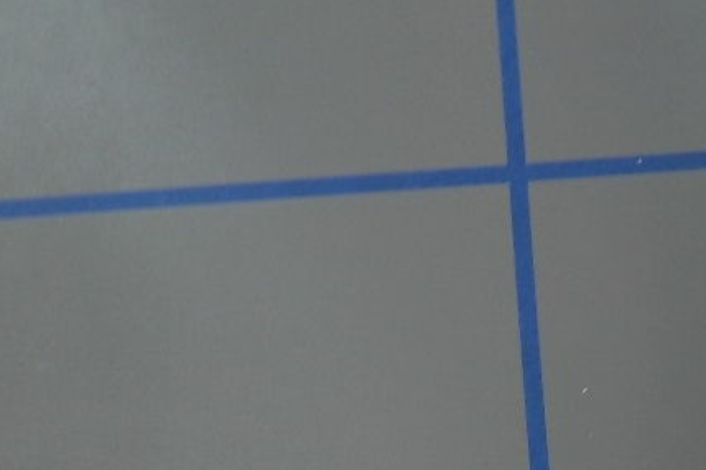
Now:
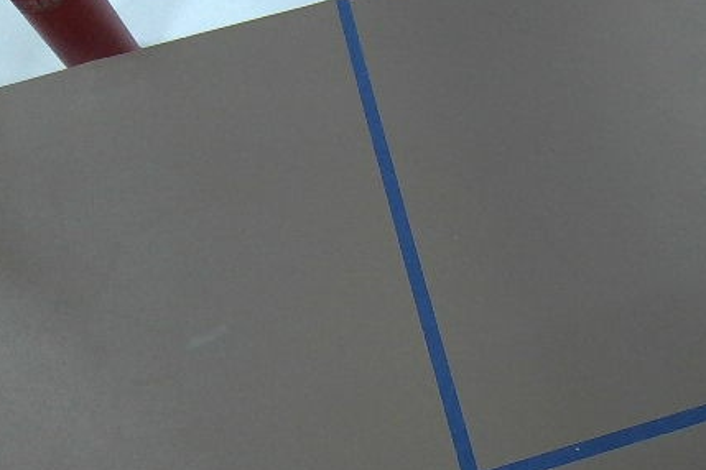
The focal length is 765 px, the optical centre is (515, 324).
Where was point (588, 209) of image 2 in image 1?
out of view
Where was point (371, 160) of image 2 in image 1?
out of view
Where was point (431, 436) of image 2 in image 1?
[482, 111]
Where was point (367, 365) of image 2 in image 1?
[424, 14]
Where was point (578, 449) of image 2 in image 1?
[641, 162]
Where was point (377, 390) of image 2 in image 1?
[431, 45]
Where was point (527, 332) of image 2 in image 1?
[614, 18]
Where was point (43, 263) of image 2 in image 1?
out of view
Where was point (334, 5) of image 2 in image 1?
out of view
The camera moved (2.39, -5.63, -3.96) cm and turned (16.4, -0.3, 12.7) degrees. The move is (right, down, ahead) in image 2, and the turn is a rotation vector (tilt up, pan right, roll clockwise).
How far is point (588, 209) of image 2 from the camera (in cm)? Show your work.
In image 1: out of view, so can't triangulate
Estimated depth ≈ 51.5 cm
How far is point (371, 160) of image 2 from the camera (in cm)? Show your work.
In image 1: out of view, so can't triangulate
Estimated depth ≈ 53.6 cm
